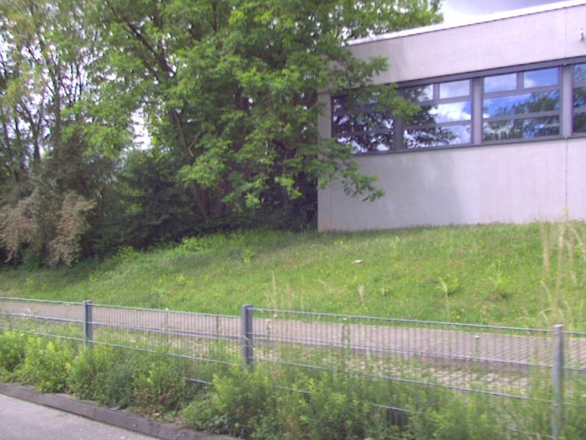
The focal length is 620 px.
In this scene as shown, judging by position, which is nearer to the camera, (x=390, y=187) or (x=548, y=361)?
(x=548, y=361)

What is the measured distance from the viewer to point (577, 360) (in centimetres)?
730

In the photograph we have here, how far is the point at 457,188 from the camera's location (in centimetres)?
2347

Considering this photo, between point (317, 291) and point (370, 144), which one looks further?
point (370, 144)

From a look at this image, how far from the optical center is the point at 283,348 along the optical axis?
380 inches

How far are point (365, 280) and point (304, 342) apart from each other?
5419 millimetres

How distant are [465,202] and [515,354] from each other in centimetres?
1603

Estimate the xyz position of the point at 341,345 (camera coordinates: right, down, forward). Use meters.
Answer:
(0.71, 1.81, 9.10)

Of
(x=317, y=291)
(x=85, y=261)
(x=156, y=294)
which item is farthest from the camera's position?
(x=85, y=261)

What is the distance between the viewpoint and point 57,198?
2249cm

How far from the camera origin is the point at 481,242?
15768 mm

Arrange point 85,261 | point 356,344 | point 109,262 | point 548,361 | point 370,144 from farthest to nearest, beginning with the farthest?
point 370,144, point 85,261, point 109,262, point 356,344, point 548,361

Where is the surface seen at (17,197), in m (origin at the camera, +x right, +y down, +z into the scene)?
(-10.45, -0.83, 23.18)

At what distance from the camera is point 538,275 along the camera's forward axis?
12741 millimetres

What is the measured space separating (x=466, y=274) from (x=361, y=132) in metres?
12.9

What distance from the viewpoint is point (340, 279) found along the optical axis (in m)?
15.3

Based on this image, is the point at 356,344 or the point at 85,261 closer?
the point at 356,344

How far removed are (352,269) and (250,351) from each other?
20.1 ft

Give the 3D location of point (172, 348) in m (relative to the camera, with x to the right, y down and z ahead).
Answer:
(-2.05, 2.12, 10.37)

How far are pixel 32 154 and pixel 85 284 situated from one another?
7305mm

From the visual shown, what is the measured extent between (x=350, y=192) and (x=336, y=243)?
6515 millimetres

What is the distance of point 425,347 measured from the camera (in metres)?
8.64

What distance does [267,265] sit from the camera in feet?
58.5
